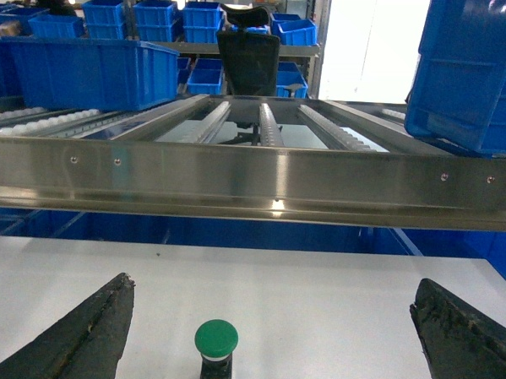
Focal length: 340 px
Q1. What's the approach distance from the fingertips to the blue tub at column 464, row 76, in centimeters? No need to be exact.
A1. About 36 cm.

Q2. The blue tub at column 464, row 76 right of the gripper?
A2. Yes.

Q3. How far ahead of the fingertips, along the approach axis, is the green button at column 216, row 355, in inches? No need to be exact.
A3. About 4 in.

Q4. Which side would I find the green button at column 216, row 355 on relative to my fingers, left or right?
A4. Left.

